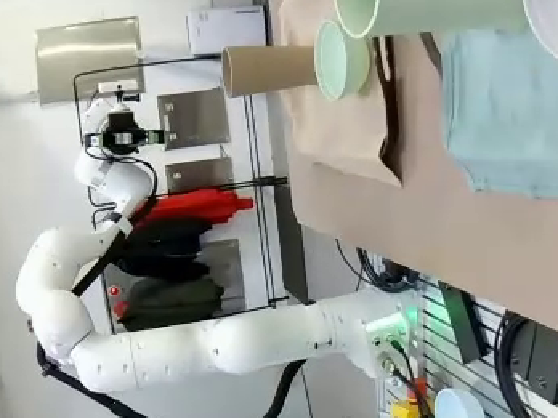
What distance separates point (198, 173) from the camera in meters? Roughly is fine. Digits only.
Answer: 4.5
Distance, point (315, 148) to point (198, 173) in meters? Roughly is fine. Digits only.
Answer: 3.5
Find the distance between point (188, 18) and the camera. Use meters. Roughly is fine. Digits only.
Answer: 4.2
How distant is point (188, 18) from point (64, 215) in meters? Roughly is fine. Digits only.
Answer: 1.8
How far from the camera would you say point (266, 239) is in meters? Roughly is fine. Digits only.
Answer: 4.7
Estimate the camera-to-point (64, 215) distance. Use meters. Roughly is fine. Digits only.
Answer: 4.2
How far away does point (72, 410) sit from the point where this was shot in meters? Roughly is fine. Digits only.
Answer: 4.5
